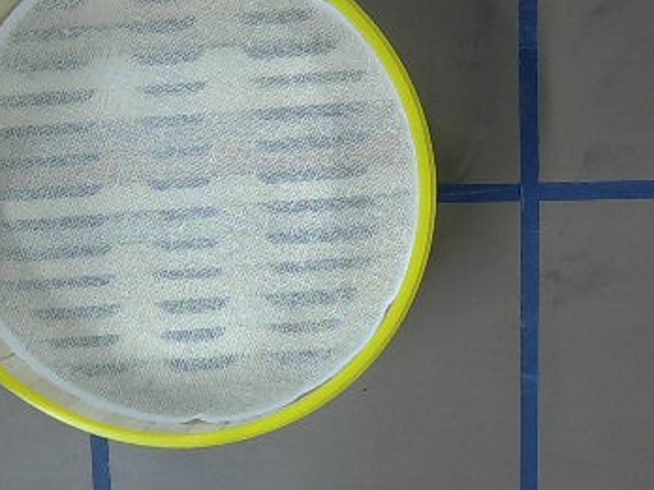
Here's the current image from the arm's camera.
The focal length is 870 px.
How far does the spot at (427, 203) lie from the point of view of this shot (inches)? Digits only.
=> 14.2
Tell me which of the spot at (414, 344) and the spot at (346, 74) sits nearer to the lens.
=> spot at (346, 74)
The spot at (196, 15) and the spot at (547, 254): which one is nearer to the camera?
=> spot at (196, 15)
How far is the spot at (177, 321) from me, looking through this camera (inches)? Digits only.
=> 16.0
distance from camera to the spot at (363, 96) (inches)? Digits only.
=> 15.1
